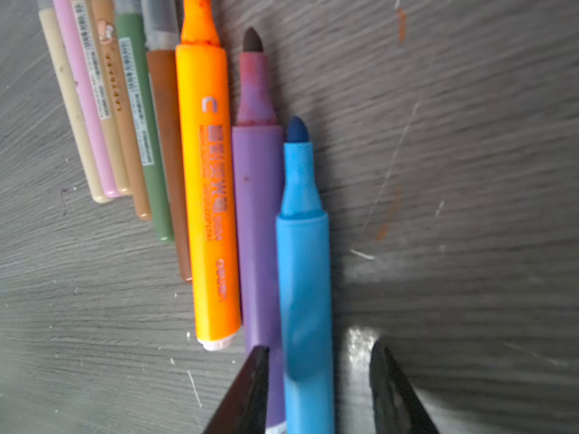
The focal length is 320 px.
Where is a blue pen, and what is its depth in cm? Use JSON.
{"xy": [302, 221], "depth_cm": 8.8}
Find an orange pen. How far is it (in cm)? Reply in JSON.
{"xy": [206, 161], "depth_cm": 10.2}
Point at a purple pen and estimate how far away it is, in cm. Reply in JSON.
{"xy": [257, 135], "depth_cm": 9.2}
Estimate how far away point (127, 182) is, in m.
0.131
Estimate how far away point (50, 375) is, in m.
0.225
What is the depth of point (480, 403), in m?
0.086
